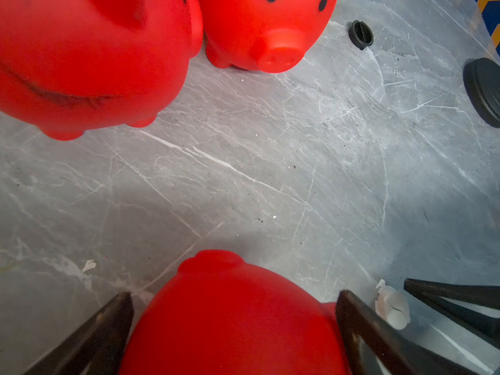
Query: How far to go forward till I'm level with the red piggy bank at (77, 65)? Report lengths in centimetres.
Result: 2.9
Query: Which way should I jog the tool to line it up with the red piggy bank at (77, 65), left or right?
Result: left
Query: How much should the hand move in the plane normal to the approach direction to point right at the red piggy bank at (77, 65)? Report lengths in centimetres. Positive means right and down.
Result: (-6.1, -9.0)
